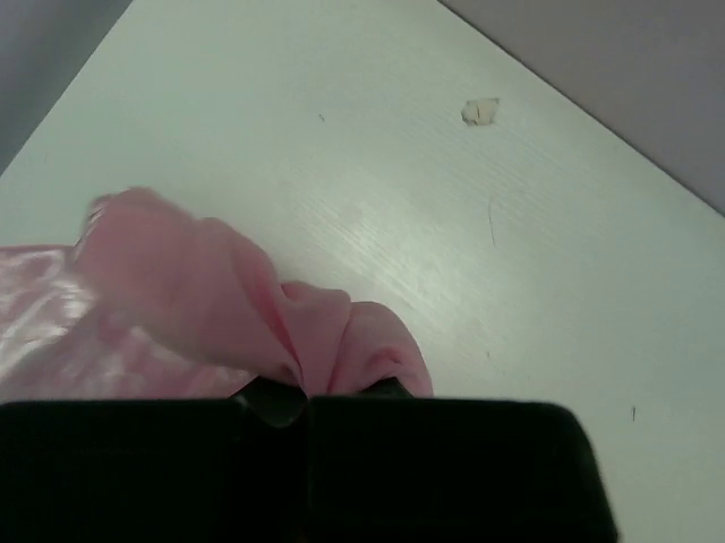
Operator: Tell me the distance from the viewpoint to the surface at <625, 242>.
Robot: 34.7 centimetres
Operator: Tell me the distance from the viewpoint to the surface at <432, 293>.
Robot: 34.2 centimetres
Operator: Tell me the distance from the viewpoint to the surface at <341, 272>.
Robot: 33.9 centimetres
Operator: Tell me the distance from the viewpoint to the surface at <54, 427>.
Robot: 3.3 centimetres
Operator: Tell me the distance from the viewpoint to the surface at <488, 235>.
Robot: 34.4 centimetres
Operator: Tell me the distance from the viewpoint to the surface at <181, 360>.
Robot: 26.8 centimetres
